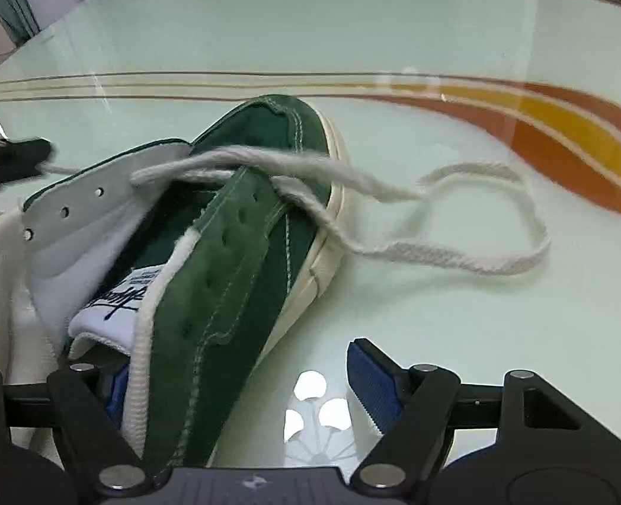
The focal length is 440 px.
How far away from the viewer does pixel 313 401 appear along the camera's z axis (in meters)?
0.209

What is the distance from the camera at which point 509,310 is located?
0.760ft

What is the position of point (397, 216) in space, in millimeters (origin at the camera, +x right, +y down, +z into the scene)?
(55, -23, 278)

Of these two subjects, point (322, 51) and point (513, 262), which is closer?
point (513, 262)

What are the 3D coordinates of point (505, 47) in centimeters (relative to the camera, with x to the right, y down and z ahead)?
(22.4, -22.3, 42.3)

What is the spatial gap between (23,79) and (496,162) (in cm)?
57.9

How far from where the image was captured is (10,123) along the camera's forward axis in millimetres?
405

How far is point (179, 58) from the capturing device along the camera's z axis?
443 millimetres

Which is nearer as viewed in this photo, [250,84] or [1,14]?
[250,84]

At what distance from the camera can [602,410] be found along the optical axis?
0.619ft

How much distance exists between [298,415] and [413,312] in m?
0.082

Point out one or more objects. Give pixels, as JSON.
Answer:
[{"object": "green suede shoe", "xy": [249, 248]}, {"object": "glass table", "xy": [516, 336]}, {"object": "white lace", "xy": [457, 259]}]

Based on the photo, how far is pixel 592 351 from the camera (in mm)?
210

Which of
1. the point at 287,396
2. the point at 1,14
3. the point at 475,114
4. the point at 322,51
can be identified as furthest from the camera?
the point at 1,14

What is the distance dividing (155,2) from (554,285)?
65.9cm

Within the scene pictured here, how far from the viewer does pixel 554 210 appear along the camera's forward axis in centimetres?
27.3

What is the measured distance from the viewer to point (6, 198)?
1.049 feet

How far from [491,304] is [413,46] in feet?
1.011
